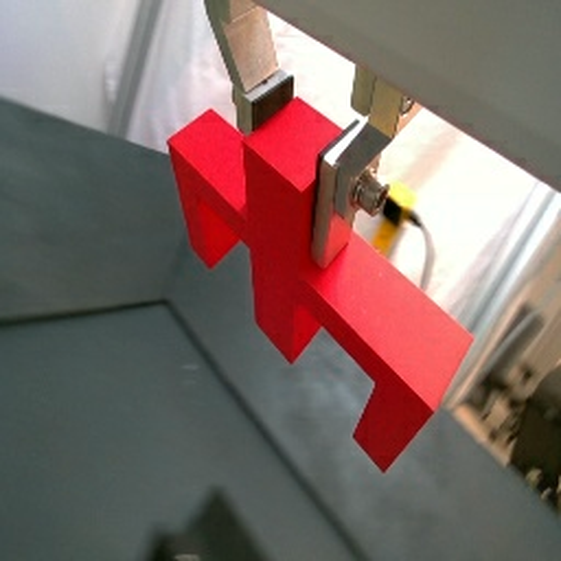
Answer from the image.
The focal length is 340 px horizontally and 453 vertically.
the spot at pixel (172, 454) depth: 39.9 centimeters
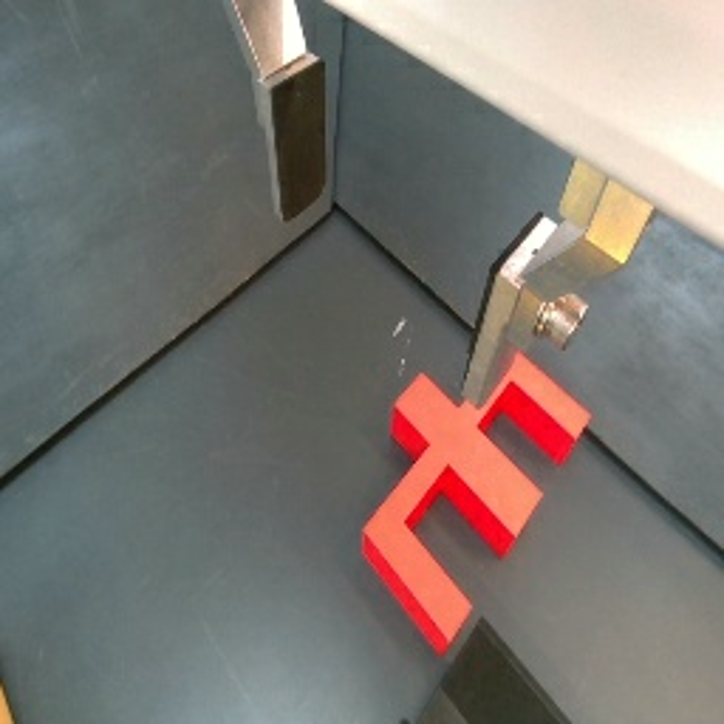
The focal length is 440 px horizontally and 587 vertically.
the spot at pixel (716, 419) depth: 28.4 centimeters
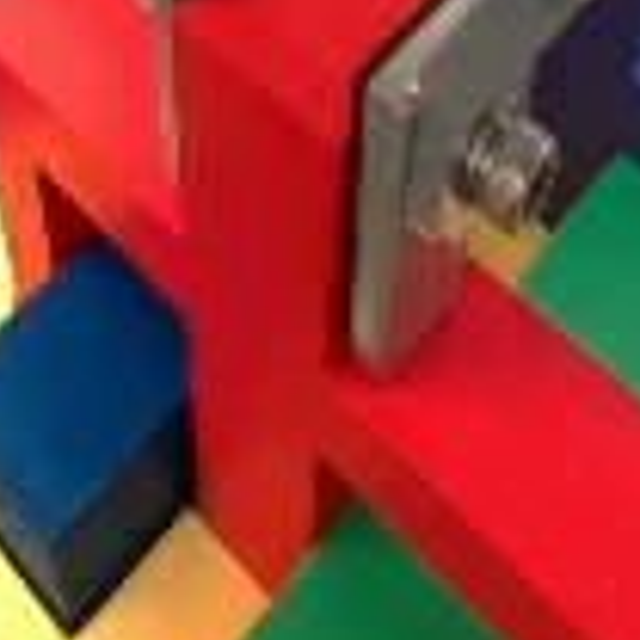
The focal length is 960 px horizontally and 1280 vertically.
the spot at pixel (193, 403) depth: 17.7 centimeters
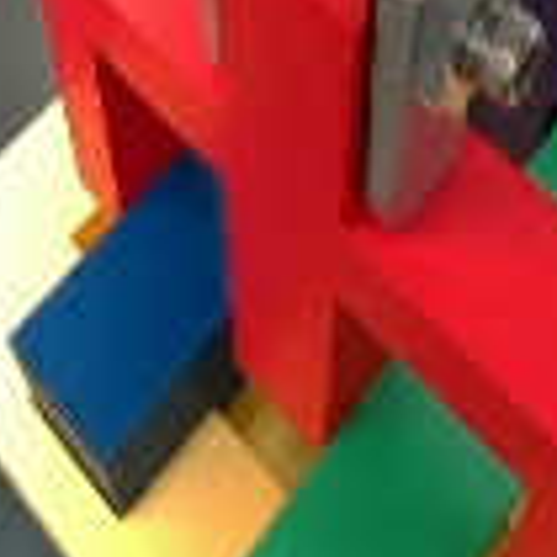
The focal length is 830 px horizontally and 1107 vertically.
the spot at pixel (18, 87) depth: 34.7 centimeters
